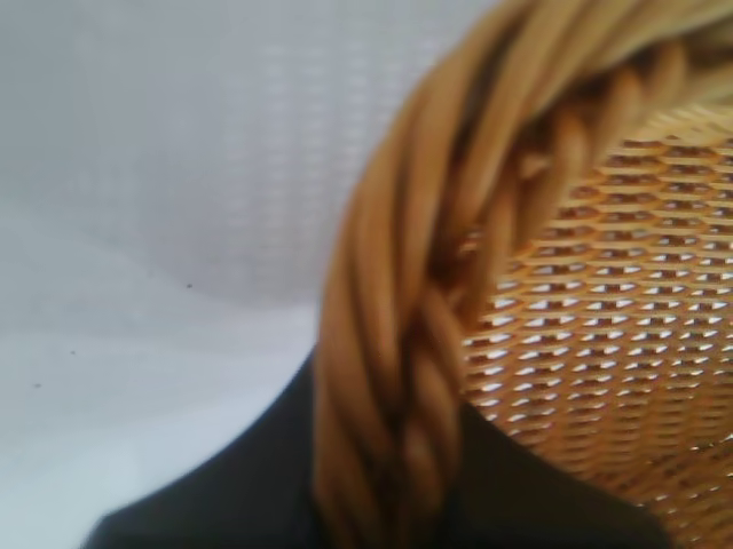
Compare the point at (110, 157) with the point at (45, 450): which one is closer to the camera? The point at (110, 157)
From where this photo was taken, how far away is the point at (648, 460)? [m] 0.223 m
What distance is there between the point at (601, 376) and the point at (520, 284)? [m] 0.049 m
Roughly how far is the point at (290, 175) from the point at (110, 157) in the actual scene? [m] 0.054 m
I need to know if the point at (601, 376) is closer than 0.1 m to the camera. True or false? False
